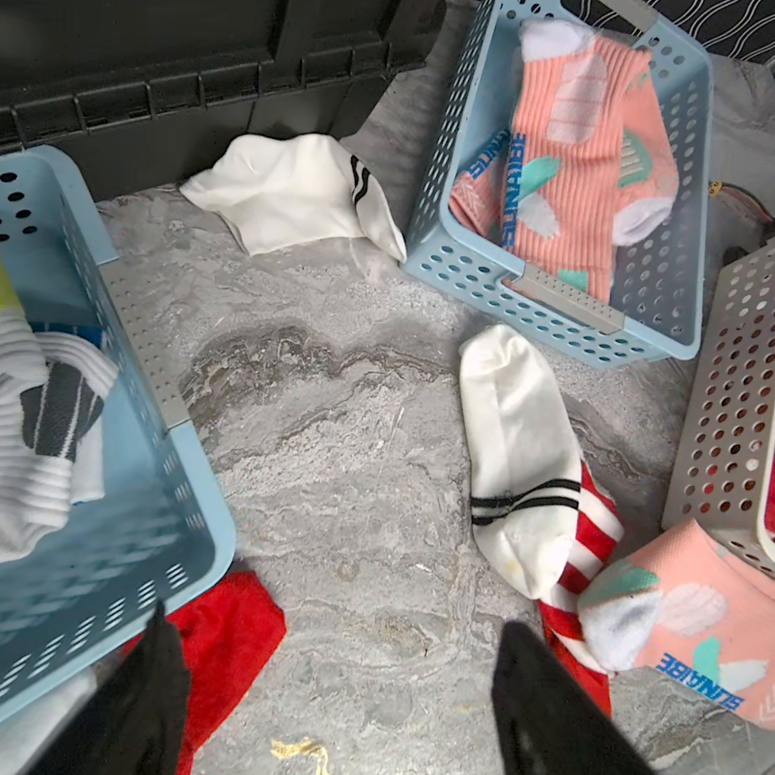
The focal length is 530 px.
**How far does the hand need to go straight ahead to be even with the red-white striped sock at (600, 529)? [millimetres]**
205 mm

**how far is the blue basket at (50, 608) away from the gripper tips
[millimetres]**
241 mm

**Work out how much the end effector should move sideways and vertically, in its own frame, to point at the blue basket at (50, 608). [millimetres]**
left by 149 mm; down by 142 mm

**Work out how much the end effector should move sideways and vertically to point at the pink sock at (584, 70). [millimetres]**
right by 179 mm; up by 86 mm

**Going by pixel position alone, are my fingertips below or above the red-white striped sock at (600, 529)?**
below

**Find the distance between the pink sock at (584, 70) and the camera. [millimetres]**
394 mm

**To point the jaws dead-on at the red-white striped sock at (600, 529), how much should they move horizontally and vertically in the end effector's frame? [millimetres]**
right by 172 mm; down by 169 mm

